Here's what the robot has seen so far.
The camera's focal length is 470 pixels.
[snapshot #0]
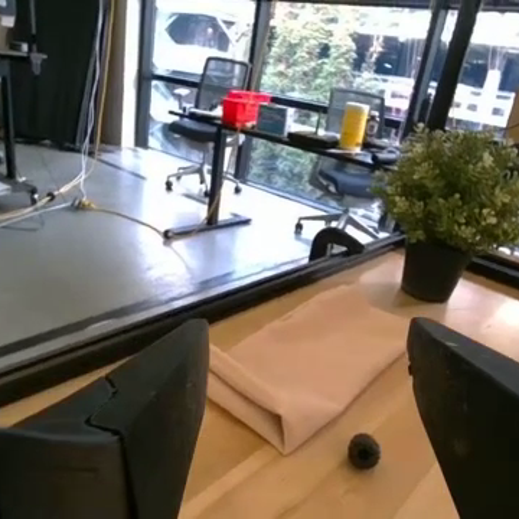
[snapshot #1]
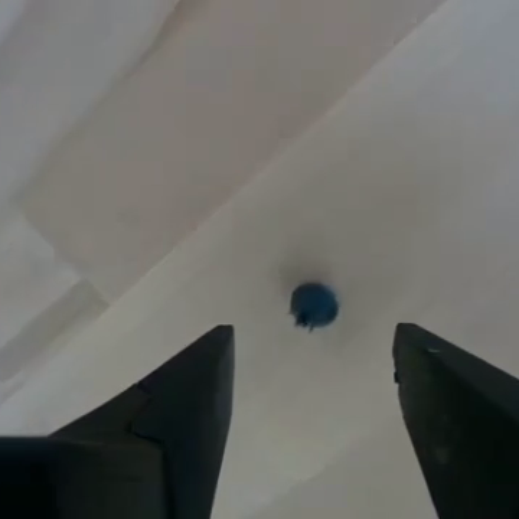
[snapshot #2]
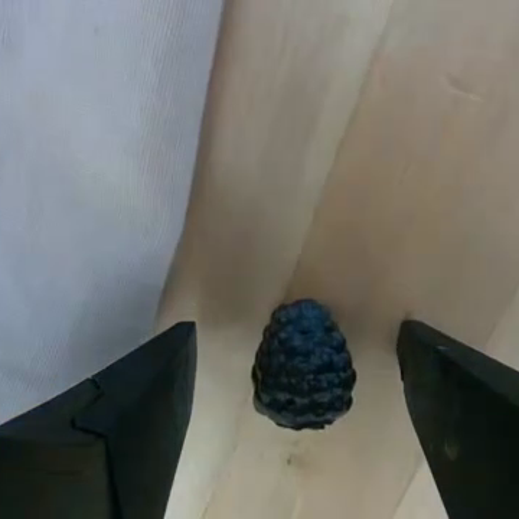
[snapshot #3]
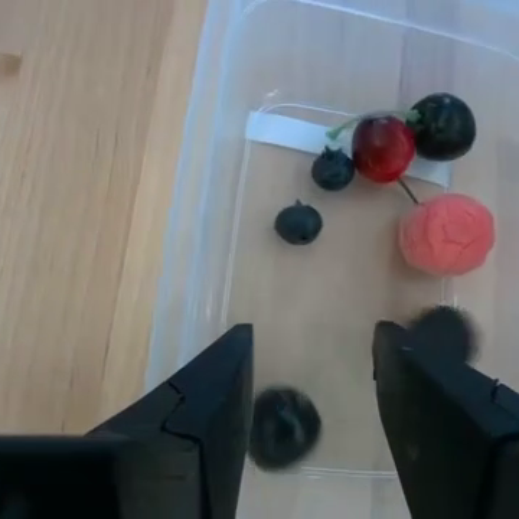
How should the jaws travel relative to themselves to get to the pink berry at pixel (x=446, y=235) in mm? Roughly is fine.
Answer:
Right by 53mm, then up by 11mm, then forward by 55mm.
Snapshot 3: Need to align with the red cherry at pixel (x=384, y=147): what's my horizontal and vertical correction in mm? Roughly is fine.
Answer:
Right by 32mm, then up by 38mm.
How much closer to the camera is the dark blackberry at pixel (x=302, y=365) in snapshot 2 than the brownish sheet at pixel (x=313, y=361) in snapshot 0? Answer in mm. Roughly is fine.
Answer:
332mm.
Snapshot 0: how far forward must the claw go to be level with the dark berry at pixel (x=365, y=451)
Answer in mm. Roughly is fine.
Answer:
166mm.
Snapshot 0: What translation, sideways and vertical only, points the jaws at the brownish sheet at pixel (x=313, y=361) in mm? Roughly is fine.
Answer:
Right by 38mm, then down by 174mm.
